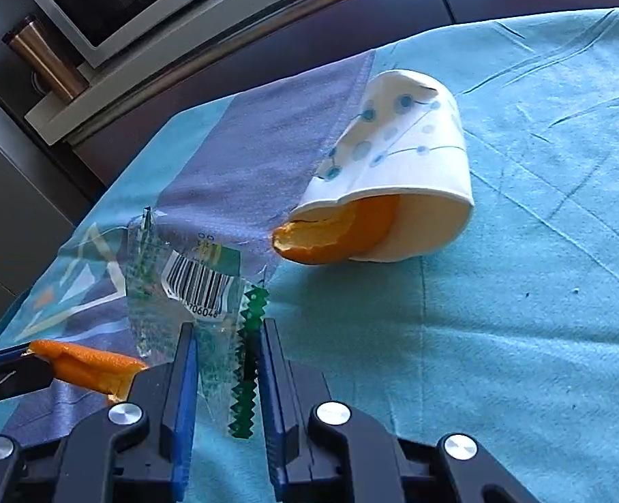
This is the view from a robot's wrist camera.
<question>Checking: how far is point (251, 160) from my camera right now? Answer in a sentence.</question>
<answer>The distance from the camera to point (251, 160) is 31.2 cm.</answer>
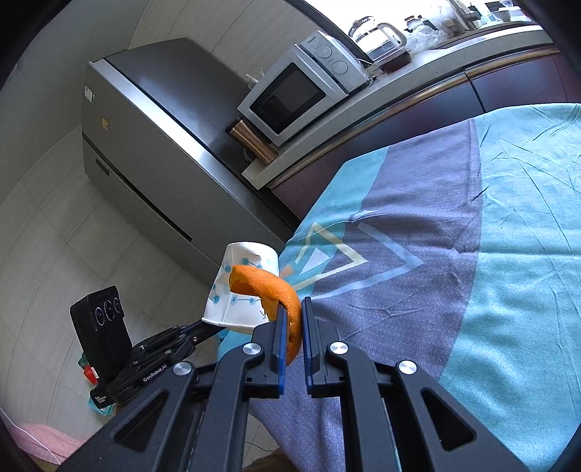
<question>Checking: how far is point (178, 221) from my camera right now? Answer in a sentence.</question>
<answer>The distance from the camera to point (178, 221) is 96.2 cm.</answer>
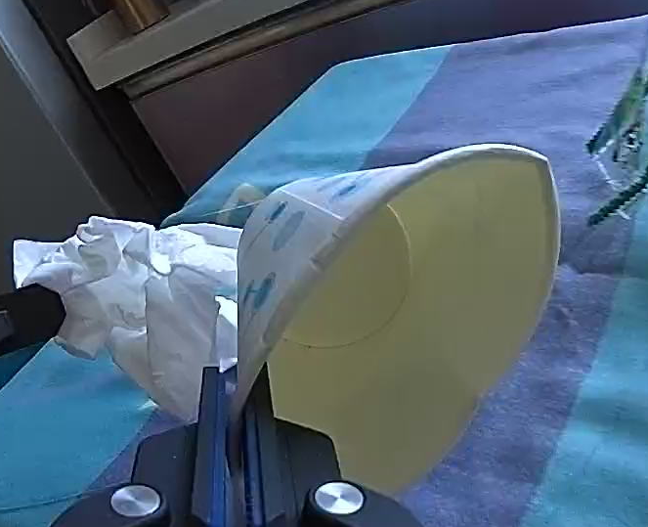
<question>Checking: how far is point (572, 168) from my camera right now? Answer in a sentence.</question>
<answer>The distance from the camera to point (572, 168) is 27.2 cm.</answer>
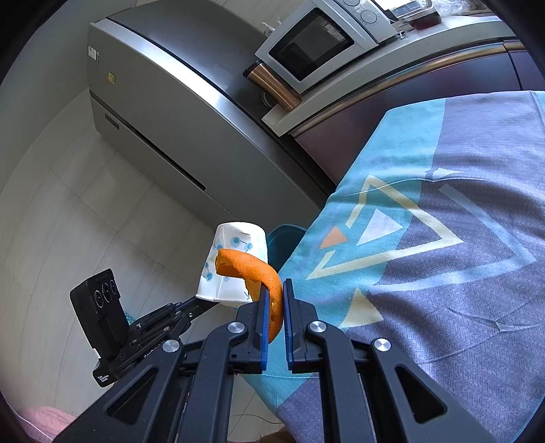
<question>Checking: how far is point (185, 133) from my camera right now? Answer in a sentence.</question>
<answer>The distance from the camera to point (185, 133) is 66.9 cm.</answer>
